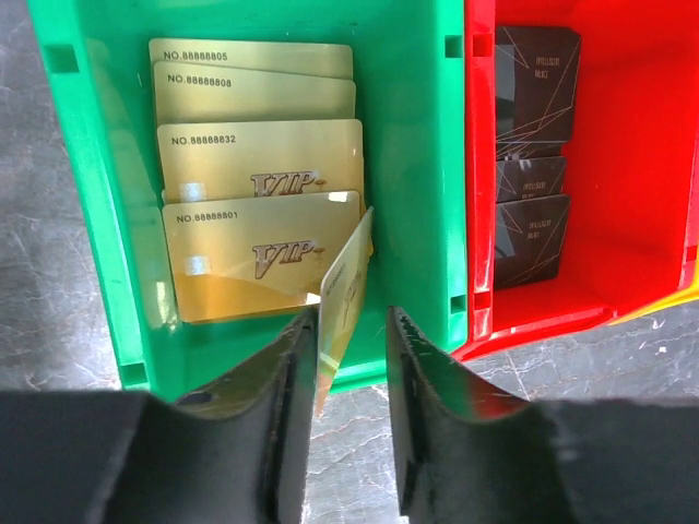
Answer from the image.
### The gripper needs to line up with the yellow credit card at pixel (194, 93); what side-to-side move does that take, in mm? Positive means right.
-64

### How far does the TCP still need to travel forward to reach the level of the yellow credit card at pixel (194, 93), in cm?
8.4

